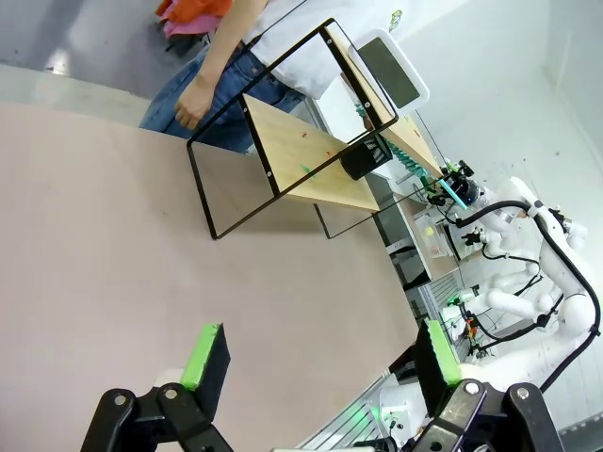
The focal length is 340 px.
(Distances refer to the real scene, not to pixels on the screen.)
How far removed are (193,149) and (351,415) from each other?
79.7 cm

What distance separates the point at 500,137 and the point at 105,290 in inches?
148.79

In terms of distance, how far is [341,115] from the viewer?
60.83 inches

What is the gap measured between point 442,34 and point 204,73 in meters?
2.253

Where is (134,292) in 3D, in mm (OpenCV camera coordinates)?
(-222, 81, 412)

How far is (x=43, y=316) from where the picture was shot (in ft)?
0.977

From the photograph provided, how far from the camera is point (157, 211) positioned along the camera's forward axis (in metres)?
0.501

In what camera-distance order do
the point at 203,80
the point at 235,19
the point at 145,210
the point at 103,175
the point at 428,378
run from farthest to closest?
the point at 203,80 → the point at 235,19 → the point at 145,210 → the point at 103,175 → the point at 428,378

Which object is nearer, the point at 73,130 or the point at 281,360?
the point at 73,130

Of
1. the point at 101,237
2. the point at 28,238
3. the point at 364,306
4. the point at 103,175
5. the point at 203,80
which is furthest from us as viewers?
the point at 364,306

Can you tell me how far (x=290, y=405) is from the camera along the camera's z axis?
0.531 metres

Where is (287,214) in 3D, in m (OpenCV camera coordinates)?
(-0.032, -0.039, 0.797)

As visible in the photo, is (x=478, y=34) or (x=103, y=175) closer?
(x=103, y=175)

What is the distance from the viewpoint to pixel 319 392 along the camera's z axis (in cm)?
60.4

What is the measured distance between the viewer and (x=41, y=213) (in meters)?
0.342

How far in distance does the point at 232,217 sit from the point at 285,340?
24.9cm

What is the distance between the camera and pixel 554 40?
7.350 ft

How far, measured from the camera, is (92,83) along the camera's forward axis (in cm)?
139.7

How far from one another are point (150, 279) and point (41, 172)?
215 millimetres

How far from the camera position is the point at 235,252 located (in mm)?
601

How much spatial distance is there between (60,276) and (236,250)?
324mm

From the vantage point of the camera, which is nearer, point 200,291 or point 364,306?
point 200,291

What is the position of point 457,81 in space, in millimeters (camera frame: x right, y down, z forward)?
(1445, -1387, 2729)
